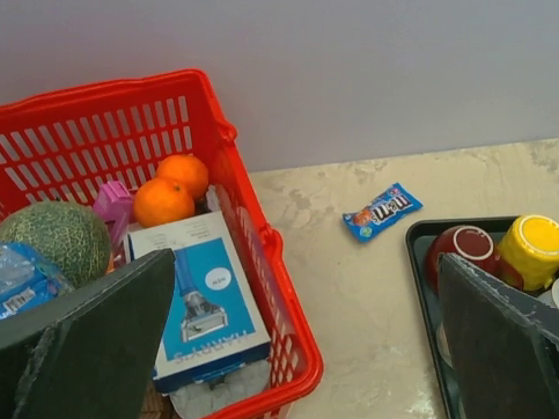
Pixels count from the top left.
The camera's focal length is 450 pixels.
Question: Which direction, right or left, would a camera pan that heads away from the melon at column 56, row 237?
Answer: right

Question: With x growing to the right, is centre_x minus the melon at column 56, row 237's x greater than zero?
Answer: yes

